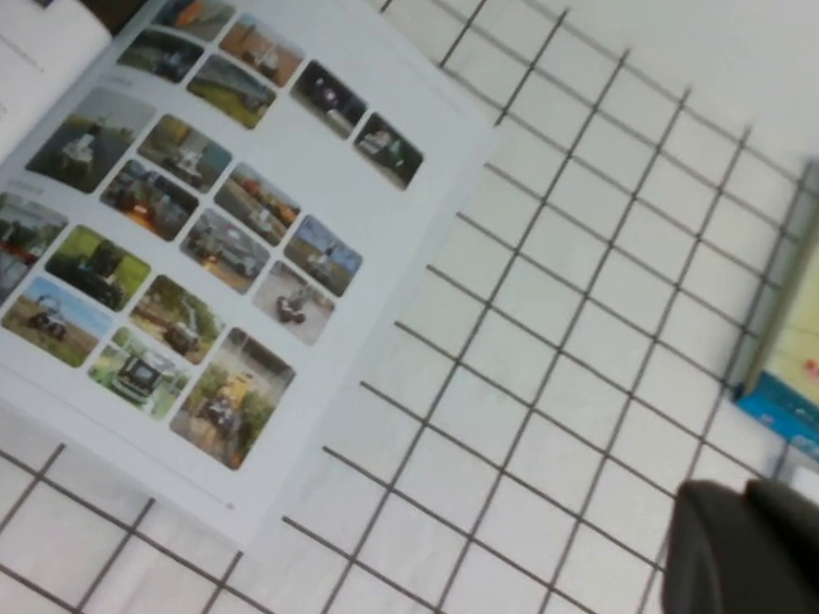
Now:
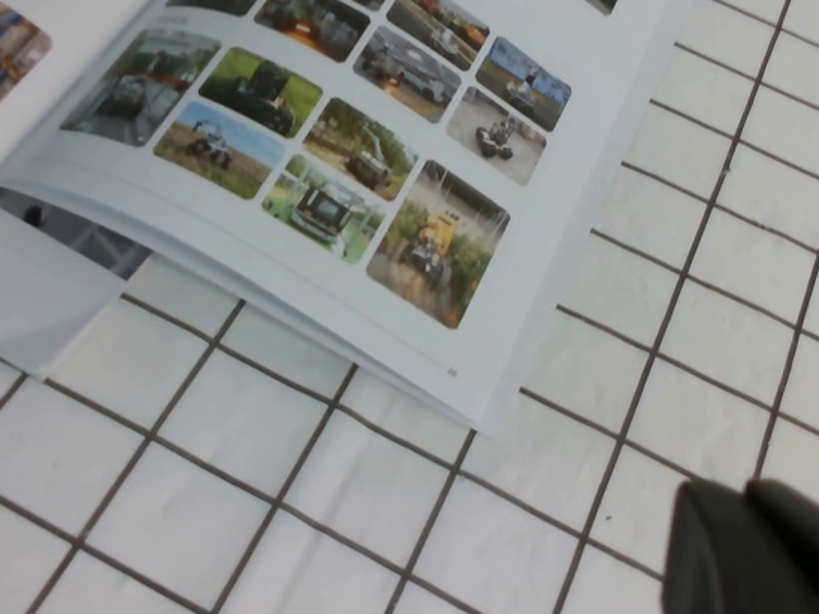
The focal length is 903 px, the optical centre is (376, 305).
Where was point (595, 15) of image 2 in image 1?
[392, 191]
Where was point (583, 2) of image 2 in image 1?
[384, 179]
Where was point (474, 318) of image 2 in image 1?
[253, 461]
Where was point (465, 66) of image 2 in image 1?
[275, 242]
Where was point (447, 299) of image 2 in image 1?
[234, 445]
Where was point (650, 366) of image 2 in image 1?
[385, 500]
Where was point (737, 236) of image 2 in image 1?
[472, 391]
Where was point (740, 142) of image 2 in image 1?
[491, 308]
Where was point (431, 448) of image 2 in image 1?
[205, 567]
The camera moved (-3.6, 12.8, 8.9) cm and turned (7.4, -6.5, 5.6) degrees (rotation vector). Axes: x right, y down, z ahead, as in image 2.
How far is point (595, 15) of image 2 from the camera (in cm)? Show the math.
Match in image 1: (392, 191)
Lens distortion: small
Without the rotation = (392, 191) rotated by (-7.4, 6.5, -5.6) degrees = (489, 302)
Shift in y = 302 - 15 = 287 px
Pixels from centre = 302 - 305 = -3 px
Depth = (focal length * move down - pixels from centre * move ahead) / shift = (903 * 12.8 - (-3) * 8.9) / 287 = (11558.4 - (-26.7)) / 287 = 11585.1 / 287 = 40.4 cm
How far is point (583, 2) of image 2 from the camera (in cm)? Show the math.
Match in image 1: (384, 179)
Lens distortion: small
Without the rotation = (384, 179) rotated by (-7.4, 6.5, -5.6) degrees = (480, 291)
Shift in y = 291 - 2 = 289 px
Pixels from centre = 291 - 305 = -14 px
Depth = (focal length * move down - pixels from centre * move ahead) / shift = (903 * 12.8 - (-14) * 8.9) / 289 = (11558.4 - (-124.6)) / 289 = 11683 / 289 = 40.4 cm
